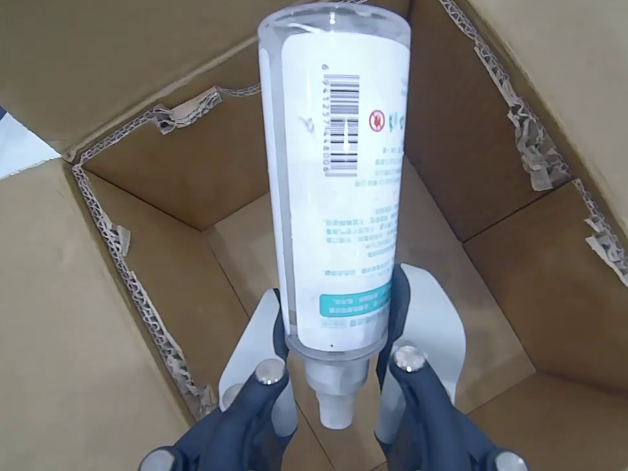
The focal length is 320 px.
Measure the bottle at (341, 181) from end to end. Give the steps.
Real span: about 12.5 cm
Edge pixels: (332, 2), (353, 405)
Span in pixels = sqrt((353 - 332)^2 + (405 - 2)^2) = 404 px
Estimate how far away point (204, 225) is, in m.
0.304
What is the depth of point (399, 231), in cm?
31.3
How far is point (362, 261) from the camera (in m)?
0.090
